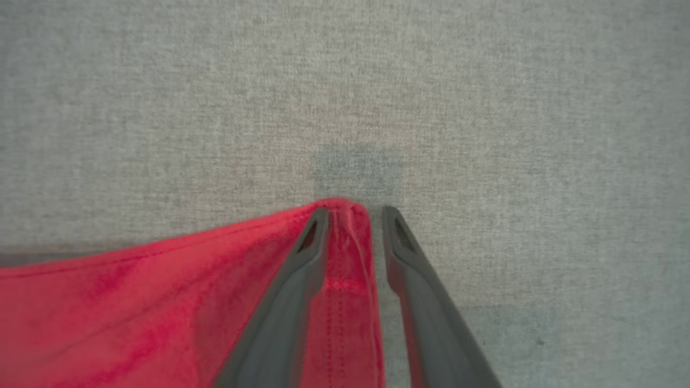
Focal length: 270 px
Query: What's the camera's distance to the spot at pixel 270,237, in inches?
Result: 3.7 inches.
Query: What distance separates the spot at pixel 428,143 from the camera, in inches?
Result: 4.1 inches.
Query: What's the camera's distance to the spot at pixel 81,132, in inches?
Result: 3.6 inches.
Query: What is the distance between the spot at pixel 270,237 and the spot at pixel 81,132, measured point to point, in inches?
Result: 3.1 inches.
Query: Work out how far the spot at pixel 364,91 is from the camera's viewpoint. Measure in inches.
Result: 4.0 inches.
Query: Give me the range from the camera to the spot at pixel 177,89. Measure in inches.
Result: 3.7 inches.
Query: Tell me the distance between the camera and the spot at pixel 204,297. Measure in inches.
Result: 3.6 inches.
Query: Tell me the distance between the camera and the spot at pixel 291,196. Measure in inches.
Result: 3.9 inches.
